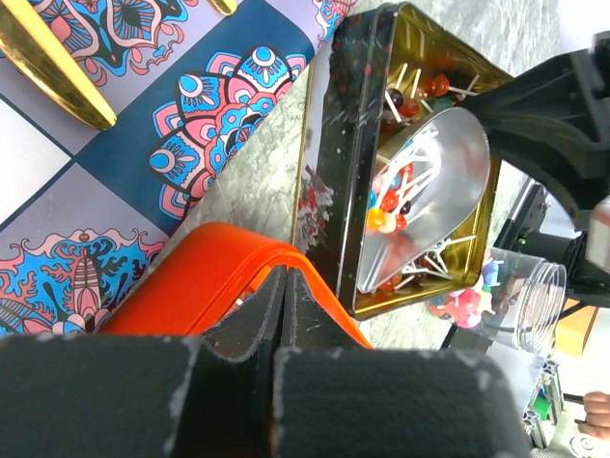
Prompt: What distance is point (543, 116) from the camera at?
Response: Around 22.6cm.

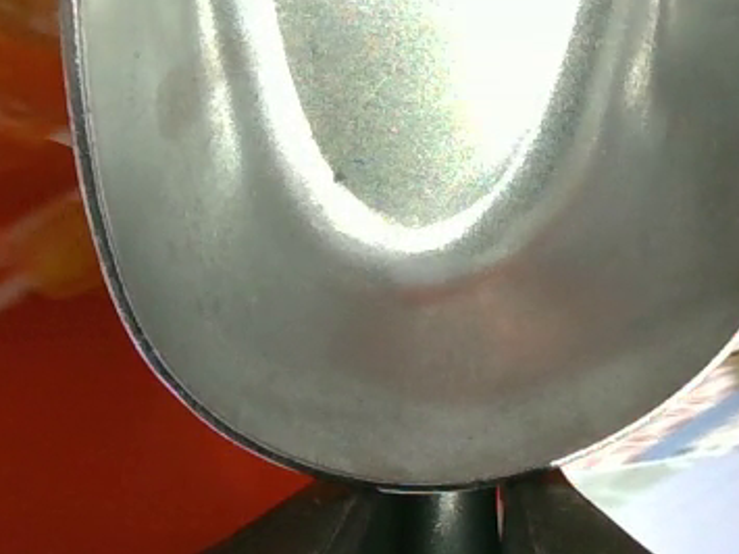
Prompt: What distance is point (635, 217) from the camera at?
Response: Around 11.6cm.

